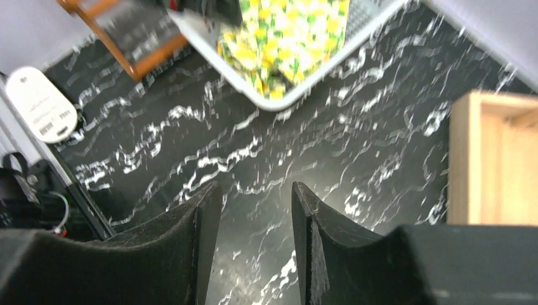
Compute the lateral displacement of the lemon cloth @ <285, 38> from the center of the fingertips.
Right: 1.7 in.
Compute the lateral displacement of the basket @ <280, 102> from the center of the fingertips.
Right: 1.0 in.
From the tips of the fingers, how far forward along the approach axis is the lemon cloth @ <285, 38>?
15.7 in.
